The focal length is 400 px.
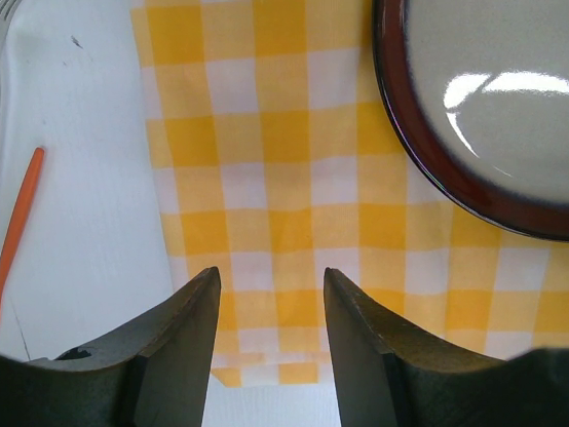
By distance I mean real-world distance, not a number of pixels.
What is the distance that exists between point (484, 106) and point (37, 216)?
258 millimetres

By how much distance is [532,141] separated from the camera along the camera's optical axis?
0.622 feet

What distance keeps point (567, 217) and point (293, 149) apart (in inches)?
5.28

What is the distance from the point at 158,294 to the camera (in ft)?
0.833

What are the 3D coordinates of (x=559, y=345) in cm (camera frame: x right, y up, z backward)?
(15.2, -7.3, -22.1)

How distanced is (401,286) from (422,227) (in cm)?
3.6

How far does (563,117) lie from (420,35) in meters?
0.075

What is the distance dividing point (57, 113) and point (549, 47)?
0.246m

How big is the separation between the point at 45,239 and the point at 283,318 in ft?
0.523

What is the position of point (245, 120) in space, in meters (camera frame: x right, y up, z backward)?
(-0.020, 0.047, -0.207)

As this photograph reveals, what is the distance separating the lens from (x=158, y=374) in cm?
7.3

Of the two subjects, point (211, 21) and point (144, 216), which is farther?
point (144, 216)

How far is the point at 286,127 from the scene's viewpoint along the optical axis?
20.6 centimetres

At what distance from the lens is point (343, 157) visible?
0.208m

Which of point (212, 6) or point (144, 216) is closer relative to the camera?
point (212, 6)

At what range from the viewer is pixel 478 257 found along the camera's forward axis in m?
0.215

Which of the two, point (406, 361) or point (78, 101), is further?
point (78, 101)

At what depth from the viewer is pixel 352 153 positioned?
20.7 cm

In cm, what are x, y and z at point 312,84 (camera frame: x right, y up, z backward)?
(1.4, 6.2, -19.8)

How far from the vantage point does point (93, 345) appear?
0.255 ft

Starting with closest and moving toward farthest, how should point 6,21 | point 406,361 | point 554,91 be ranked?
point 406,361 → point 554,91 → point 6,21

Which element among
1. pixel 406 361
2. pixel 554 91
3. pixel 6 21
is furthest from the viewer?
pixel 6 21

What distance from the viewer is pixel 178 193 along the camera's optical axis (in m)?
0.222
